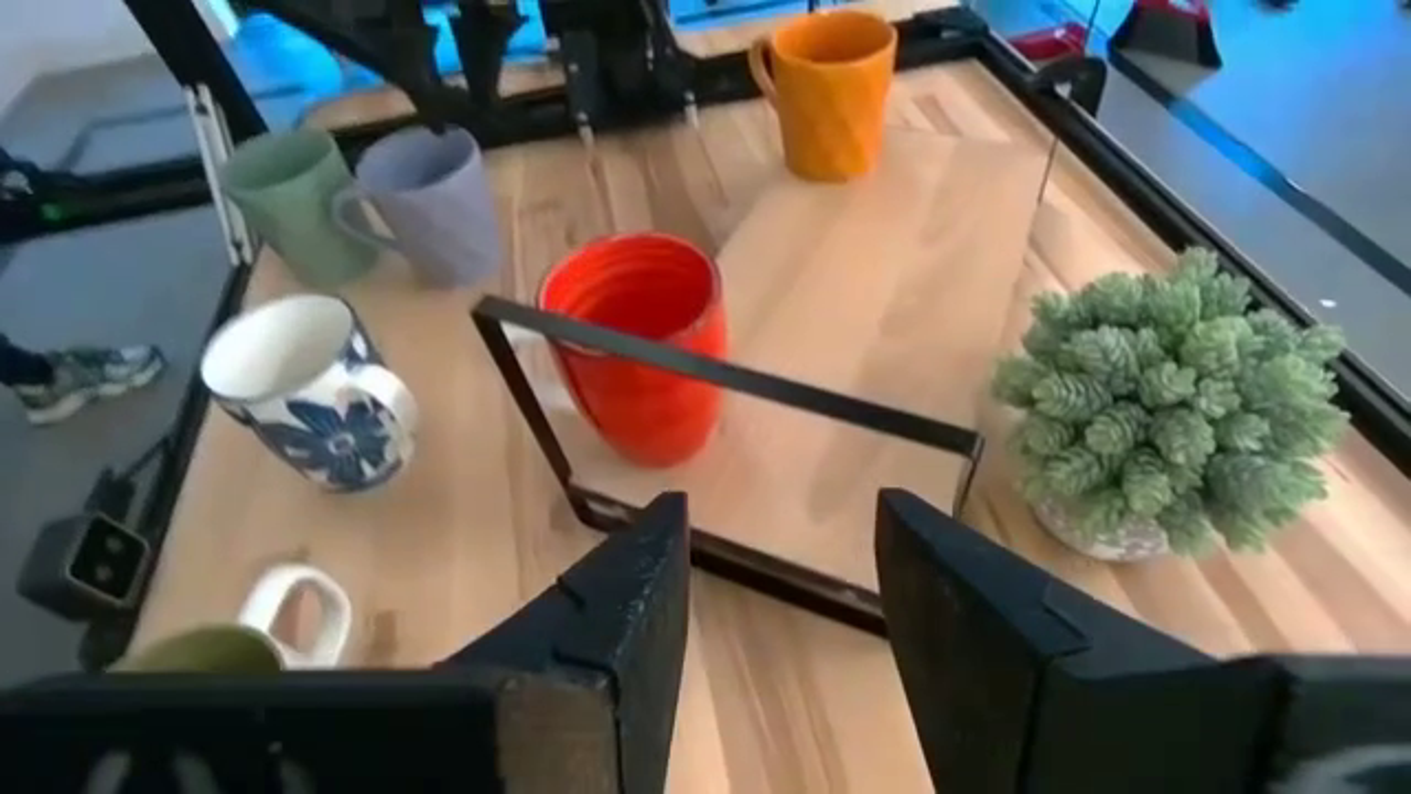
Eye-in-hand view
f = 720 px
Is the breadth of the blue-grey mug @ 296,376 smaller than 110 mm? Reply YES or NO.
YES
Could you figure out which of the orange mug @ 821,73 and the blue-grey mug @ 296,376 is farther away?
the orange mug
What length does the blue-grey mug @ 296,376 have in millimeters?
around 122 mm
